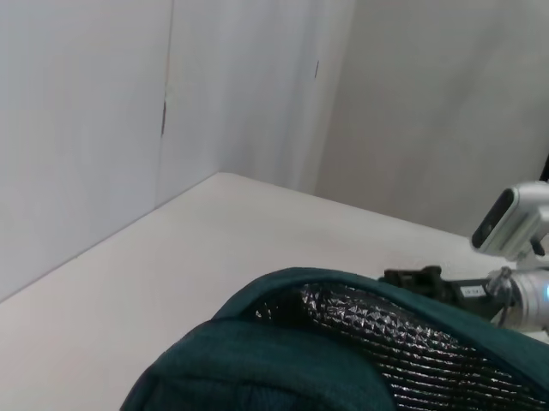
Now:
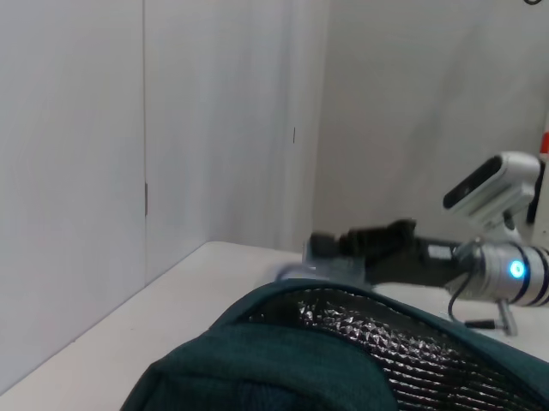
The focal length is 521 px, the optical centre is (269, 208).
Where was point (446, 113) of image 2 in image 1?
[474, 67]
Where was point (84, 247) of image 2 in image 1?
[97, 163]
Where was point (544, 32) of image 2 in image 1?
out of view
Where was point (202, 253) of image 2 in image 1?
[212, 183]
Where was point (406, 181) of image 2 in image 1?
[422, 133]
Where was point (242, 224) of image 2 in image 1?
[253, 159]
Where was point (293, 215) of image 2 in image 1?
[304, 156]
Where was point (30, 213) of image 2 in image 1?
[46, 121]
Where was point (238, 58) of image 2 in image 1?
out of view
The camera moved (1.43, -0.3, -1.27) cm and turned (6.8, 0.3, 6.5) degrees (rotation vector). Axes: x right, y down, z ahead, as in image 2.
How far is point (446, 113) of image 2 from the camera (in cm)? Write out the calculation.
In image 1: (474, 67)
Lens distortion: small
Without the rotation = (474, 67) rotated by (-6.8, -0.3, -6.5) degrees = (452, 110)
Disparity in x = 452 − 446 = 6 px, too small to triangulate
Depth ≈ 170.1 cm
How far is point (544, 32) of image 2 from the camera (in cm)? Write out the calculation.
In image 1: out of view, so can't triangulate
Depth ≈ 157.5 cm
